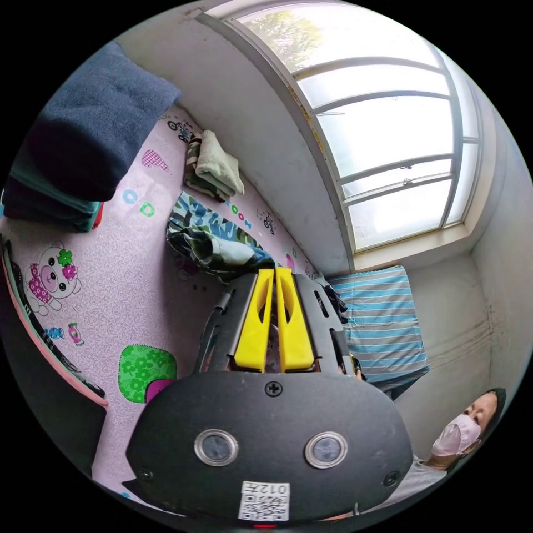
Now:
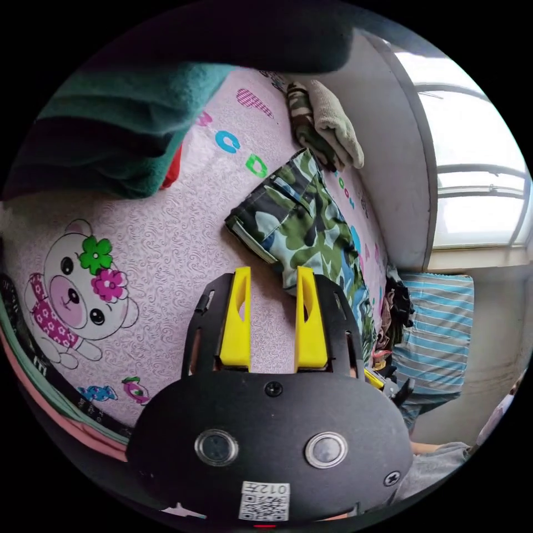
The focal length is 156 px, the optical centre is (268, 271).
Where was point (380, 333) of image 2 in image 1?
hidden
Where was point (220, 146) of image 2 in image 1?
[124, 201]
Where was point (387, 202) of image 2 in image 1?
[295, 218]
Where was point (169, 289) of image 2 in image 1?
[95, 277]
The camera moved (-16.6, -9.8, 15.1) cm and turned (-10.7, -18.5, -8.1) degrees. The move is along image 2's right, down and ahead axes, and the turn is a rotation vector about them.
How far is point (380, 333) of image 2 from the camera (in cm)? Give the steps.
In image 1: hidden, so can't triangulate
Depth ≈ 98.7 cm
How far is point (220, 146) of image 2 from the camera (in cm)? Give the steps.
In image 1: (124, 201)
Lens distortion: too large to triangulate
Depth ≈ 18.4 cm
